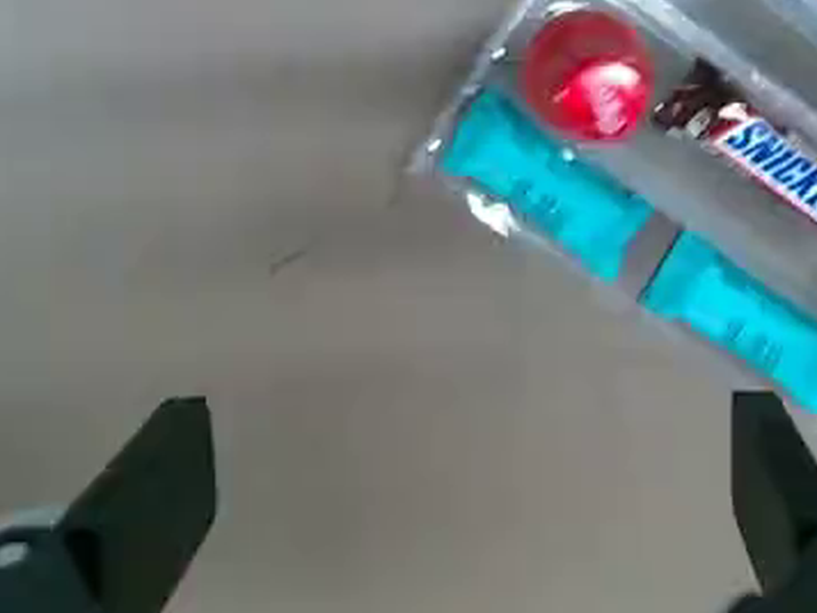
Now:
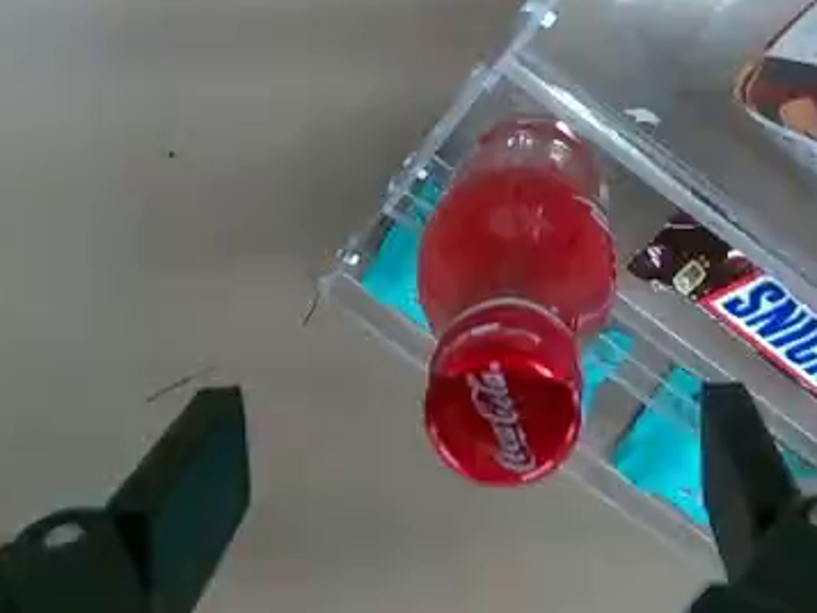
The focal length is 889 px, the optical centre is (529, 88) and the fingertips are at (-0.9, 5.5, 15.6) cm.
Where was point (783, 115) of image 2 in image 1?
out of view
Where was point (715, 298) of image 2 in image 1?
[717, 137]
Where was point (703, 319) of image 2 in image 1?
[708, 161]
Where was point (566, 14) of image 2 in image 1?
out of view
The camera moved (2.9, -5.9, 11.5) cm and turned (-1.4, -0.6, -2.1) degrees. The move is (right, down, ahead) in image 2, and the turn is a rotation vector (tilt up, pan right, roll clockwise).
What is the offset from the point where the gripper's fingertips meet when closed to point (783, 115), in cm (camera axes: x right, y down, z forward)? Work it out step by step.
Same point in image 1: out of view, so can't triangulate
Depth ≈ 20.3 cm
Right of the camera = (x - centre x) × depth / focal length = (783 - 529) × 20.3 / 889 = 5.8 cm
Down from the camera = (y - centre y) × depth / focal length = (115 - 88) × 20.3 / 889 = 0.6 cm
From the fingertips = (right, down, depth) - fingertips = (5.8, 0.6, 20.3) - (-0.9, 5.5, 15.6) = (6.7, -4.9, 4.7) cm
Is that point where the fingertips would close? no
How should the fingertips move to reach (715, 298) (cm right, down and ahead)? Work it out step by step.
Same point in image 1: (717, 137)
Lens distortion: small
Corrected for the turn = (717, 137) rotated by (1.4, 0.6, 2.1) degrees = (725, 122)
Parallax in y = 122 - 298 = -176 px
Pixels from centre = 122 - 88 = 34 px
Depth = (focal length × move down - pixels from centre × move ahead) / parallax = (889 × (-5.9) - 34 × 11.5) / (-176) = (-5245.1 - 391) / (-176) = -5636.1 / (-176) = 32.0 cm
Right of the camera = (x - centre x) × depth / focal length = (715 - 529) × 32.0 / 889 = 6.7 cm
Down from the camera = (y - centre y) × depth / focal length = (298 - 88) × 32.0 / 889 = 7.6 cm
From the fingertips = (right, down, depth) - fingertips = (6.7, 7.6, 32.0) - (-0.9, 5.5, 15.6) = (7.6, 2.1, 16.4) cm
Is that point where the fingertips would close? no
